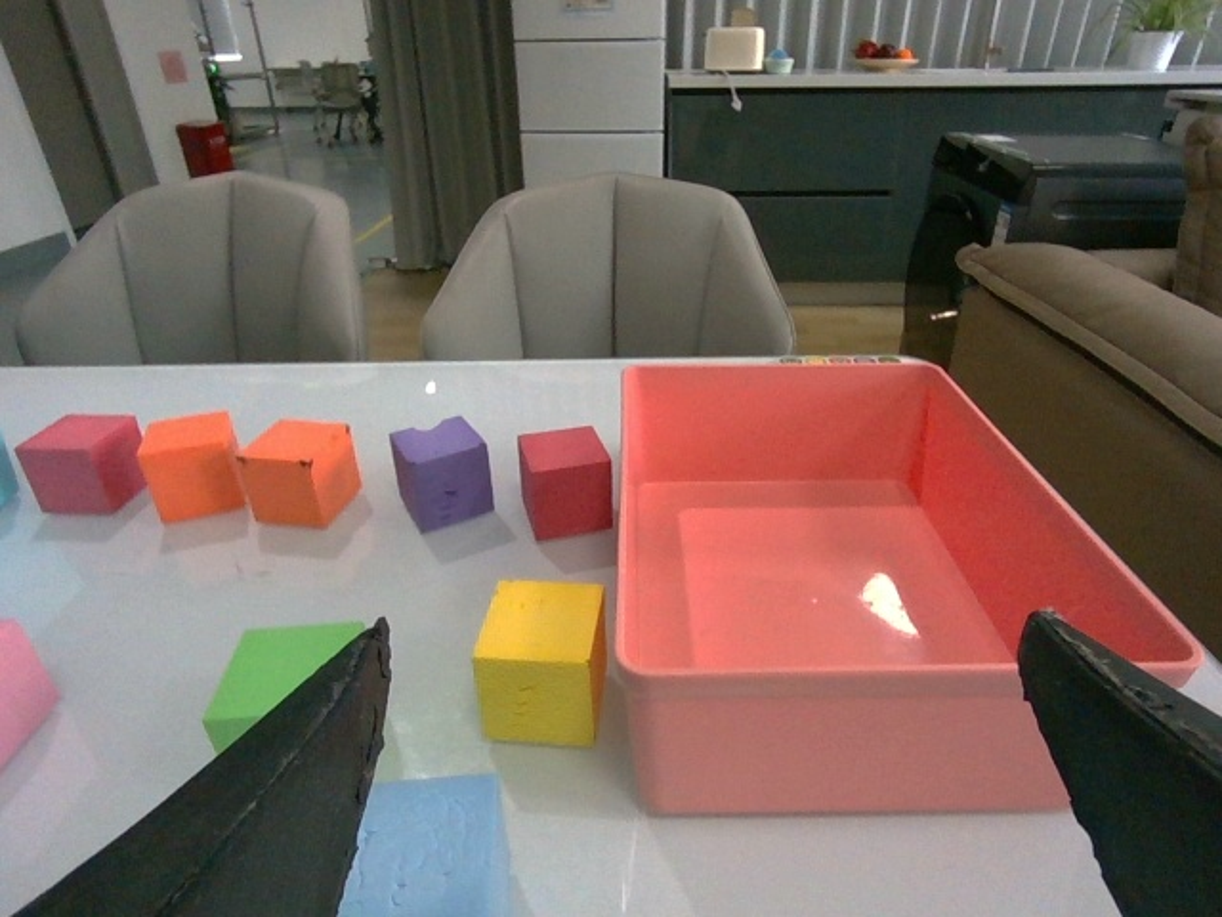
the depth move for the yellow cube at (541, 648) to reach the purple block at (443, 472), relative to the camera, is farther
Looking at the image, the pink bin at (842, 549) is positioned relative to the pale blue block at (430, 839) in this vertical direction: up.
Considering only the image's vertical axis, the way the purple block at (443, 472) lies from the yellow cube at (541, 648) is up.
